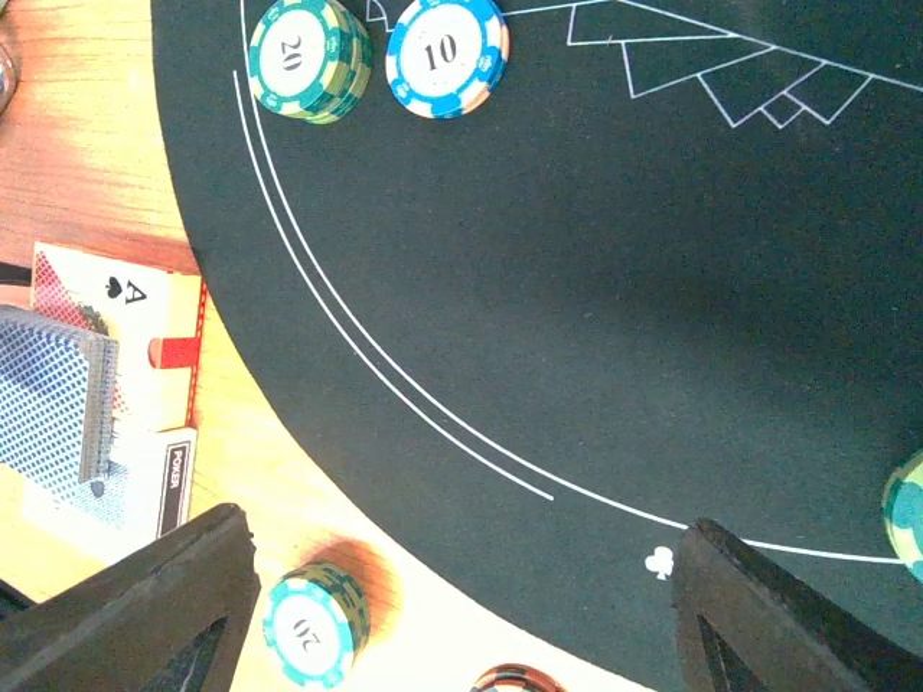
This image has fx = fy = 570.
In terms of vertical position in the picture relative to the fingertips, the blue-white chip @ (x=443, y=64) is further up.
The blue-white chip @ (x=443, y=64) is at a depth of 17.6 cm.
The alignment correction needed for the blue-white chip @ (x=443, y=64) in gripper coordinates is 0.9 cm left and 7.5 cm up.
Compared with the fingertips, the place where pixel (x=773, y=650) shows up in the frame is lower.
